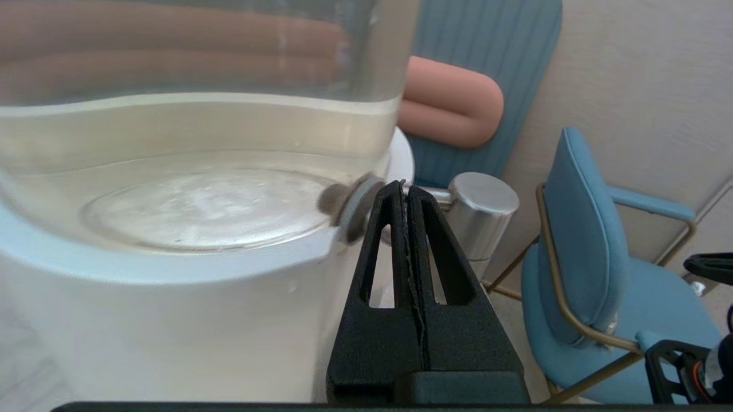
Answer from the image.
Estimate depth: the surface at (x=551, y=330). Roughly is fine.

~857 mm

Estimate depth: the blue chair @ (x=584, y=240). Roughly is fine.

~681 mm

Estimate depth: the surface at (x=685, y=62). Roughly is fine.

~893 mm

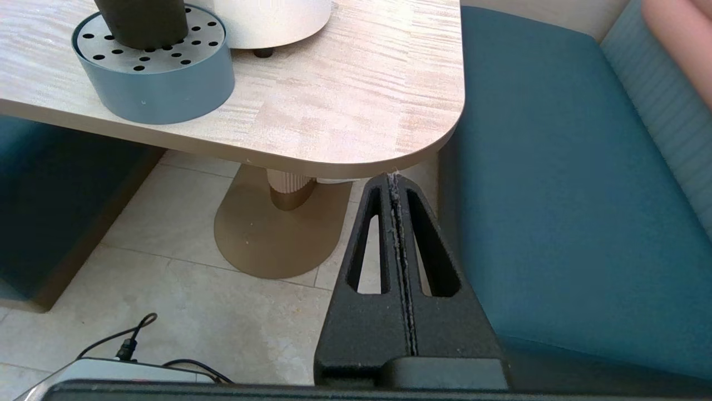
Estimate depth: the worktop @ (x=362, y=99). Roughly is fine.

~346 mm

Estimate depth: the surface at (x=240, y=136). Roughly is fine.

~300 mm

Estimate depth: the surface at (x=633, y=34). Roughly is fine.

~1043 mm

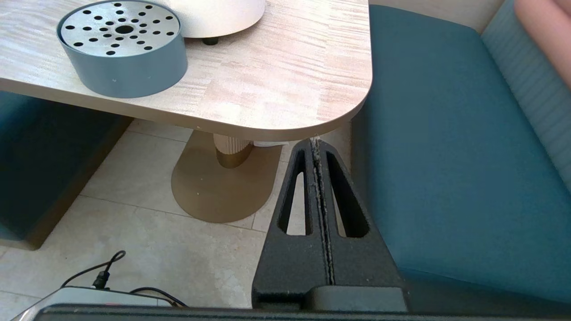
Estimate depth: the drip tray @ (x=122, y=49). Roughly is fine.

~271 mm

Estimate depth: the surface at (x=328, y=72). Roughly is fine.

~358 mm

Estimate depth: the surface at (x=52, y=266). Roughly is fine.

~863 mm

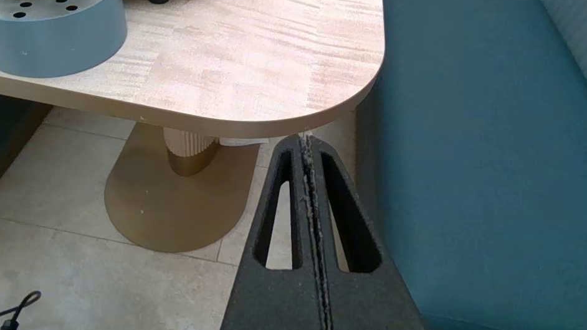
Estimate depth: the surface at (x=196, y=57). Roughly is fine.

~329 mm

Estimate depth: the teal bench seat @ (x=488, y=190). Roughly is fine.

~702 mm

Estimate depth: the surface at (x=32, y=228). Roughly is fine.

~949 mm

